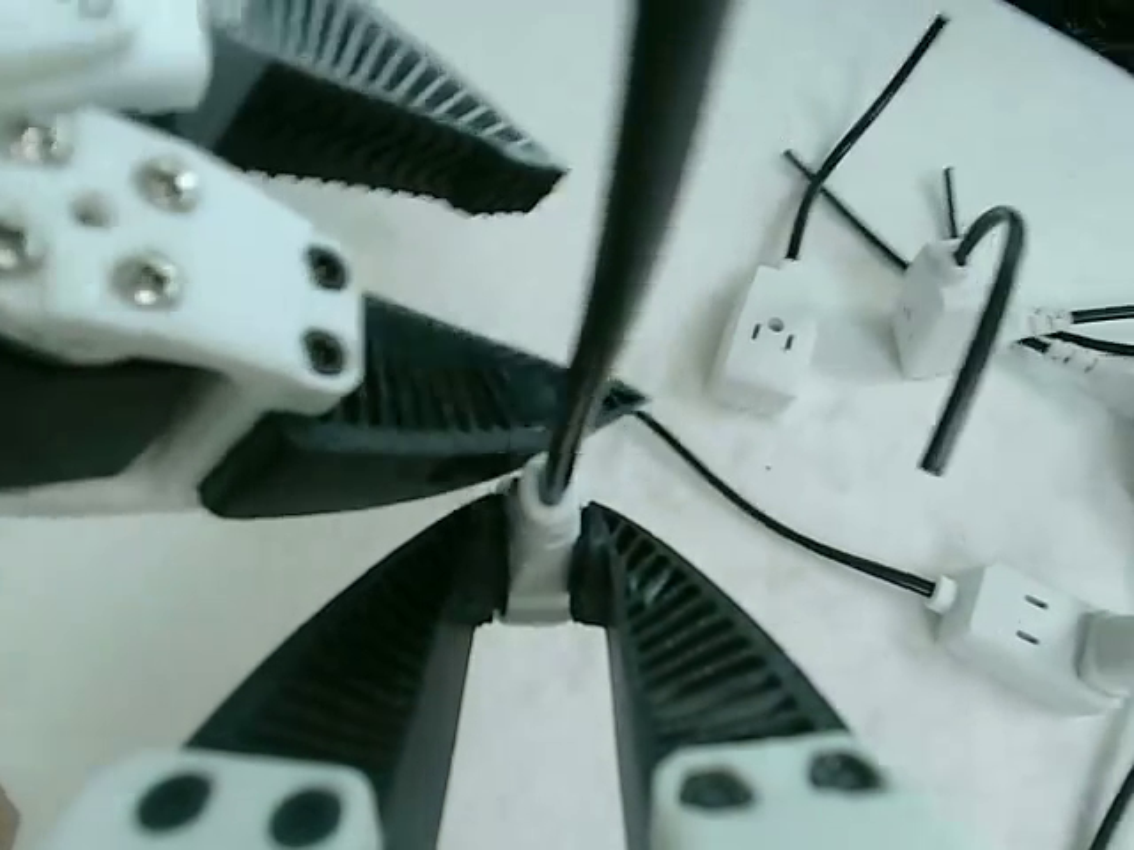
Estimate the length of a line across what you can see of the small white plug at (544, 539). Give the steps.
Real size ≈ 1.0 cm
Endpoints: (510, 538), (574, 541)
Size in the image = √((574 - 510)² + (541 - 538)²) = 64 px
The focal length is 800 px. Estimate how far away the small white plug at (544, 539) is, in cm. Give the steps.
Depth = focal length × real size / size in the image = 800 × 1.0 / 64 = 12.5 cm
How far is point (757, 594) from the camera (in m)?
0.258
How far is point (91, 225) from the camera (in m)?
0.068
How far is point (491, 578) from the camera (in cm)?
12.3
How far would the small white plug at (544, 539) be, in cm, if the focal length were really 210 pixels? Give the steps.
Depth = focal length × real size / size in the image = 210 × 1.0 / 64 = 3.3 cm
